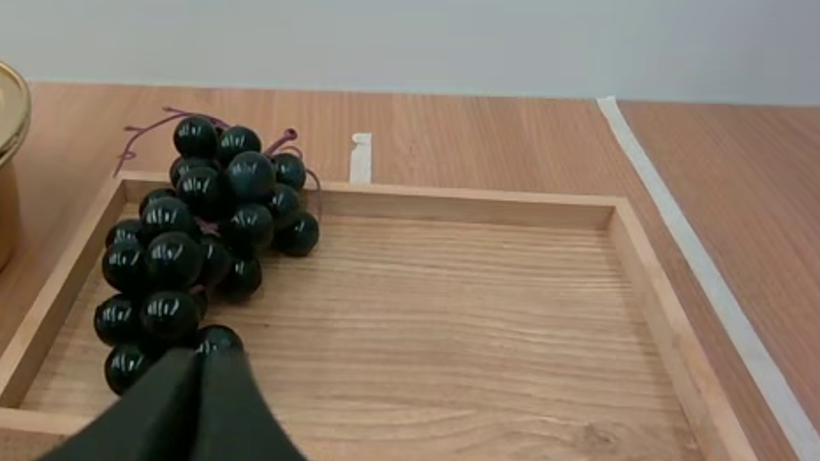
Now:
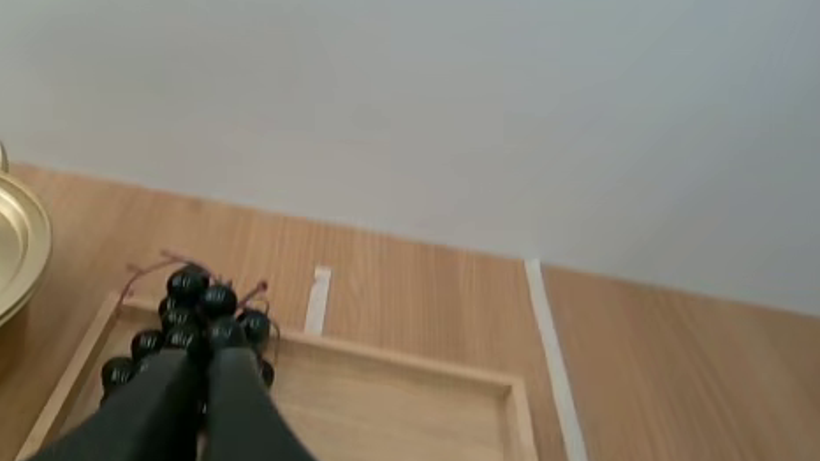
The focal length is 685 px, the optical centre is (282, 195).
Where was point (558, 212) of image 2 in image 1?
[630, 27]
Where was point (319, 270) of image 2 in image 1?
[357, 135]
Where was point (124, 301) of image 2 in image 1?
[129, 175]
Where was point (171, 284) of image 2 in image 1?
[178, 135]
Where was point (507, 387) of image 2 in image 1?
[609, 210]
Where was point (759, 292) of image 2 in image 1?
out of view
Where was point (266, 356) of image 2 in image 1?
[307, 210]
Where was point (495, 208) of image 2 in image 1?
[553, 36]
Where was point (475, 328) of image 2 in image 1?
[553, 167]
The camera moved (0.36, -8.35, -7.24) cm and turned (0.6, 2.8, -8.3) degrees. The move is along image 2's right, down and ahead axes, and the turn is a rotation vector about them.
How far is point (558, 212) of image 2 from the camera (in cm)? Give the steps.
Match in image 1: (630, 27)
Lens distortion: small
Corrected for the turn = (630, 27) rotated by (-0.6, -2.8, 8.3) degrees = (608, 87)
Shift in y = 87 - 212 = -125 px
Pixels from centre = 87 - 195 = -108 px
Depth = (focal length · move down - pixels from centre · move ahead) / shift = (685 · (-8.35) - (-108) · (-7.24)) / (-125) = (-5719.75 - 781.92) / (-125) = -6501.67 / (-125) = 52.0 cm
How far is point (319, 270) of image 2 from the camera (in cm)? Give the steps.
Match in image 1: (357, 135)
Lens distortion: small
Corrected for the turn = (357, 135) rotated by (-0.6, -2.8, 8.3) degrees = (331, 151)
Shift in y = 151 - 270 = -119 px
Pixels from centre = 151 - 195 = -44 px
Depth = (focal length · move down - pixels from centre · move ahead) / shift = (685 · (-8.35) - (-44) · (-7.24)) / (-119) = (-5719.75 - 318.56) / (-119) = -6038.31 / (-119) = 50.7 cm
